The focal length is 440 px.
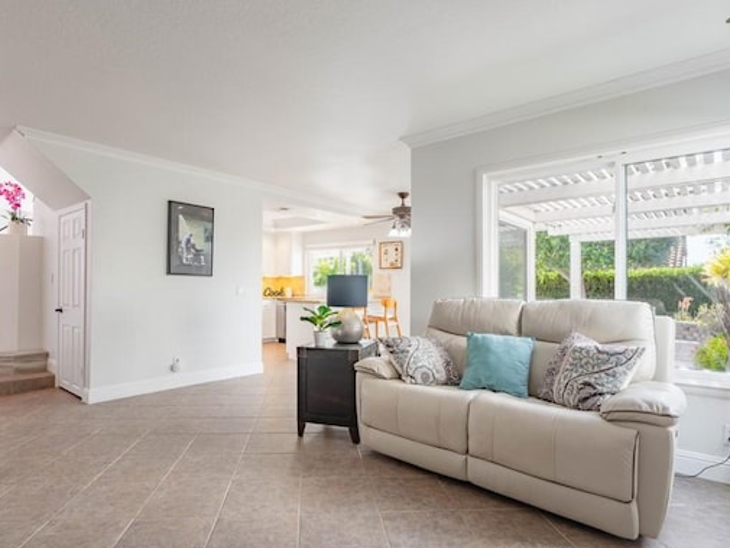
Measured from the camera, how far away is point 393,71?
2.77m

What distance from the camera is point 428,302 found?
13.1 feet

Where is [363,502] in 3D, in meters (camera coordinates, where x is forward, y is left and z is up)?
(2.37, 0.02, -1.21)

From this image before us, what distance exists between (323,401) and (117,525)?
1.54 metres

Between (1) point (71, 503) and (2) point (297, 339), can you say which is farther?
(2) point (297, 339)

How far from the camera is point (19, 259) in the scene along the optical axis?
4.87 meters

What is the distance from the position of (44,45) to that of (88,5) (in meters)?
0.58

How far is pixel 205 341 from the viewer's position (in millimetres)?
5050

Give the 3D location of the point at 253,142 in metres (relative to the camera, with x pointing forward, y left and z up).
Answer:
(4.04, 1.06, 1.24)

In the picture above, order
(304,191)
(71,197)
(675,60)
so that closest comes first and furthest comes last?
(675,60) < (71,197) < (304,191)

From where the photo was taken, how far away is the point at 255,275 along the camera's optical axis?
5.66 meters

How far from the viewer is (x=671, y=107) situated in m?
2.94

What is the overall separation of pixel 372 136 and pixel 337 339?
184 centimetres

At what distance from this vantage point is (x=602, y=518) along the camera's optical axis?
6.89 ft

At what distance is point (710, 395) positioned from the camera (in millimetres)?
2859

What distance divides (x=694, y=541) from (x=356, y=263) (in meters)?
7.18

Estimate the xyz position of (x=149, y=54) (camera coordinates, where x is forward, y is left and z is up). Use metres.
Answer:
(2.45, 1.26, 1.28)

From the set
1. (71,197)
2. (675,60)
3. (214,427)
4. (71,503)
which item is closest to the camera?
(71,503)

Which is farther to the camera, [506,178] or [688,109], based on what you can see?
[506,178]

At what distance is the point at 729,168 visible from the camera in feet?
9.52

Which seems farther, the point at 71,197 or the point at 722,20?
the point at 71,197

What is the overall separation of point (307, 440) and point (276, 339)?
5.54m

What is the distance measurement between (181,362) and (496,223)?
3.59m
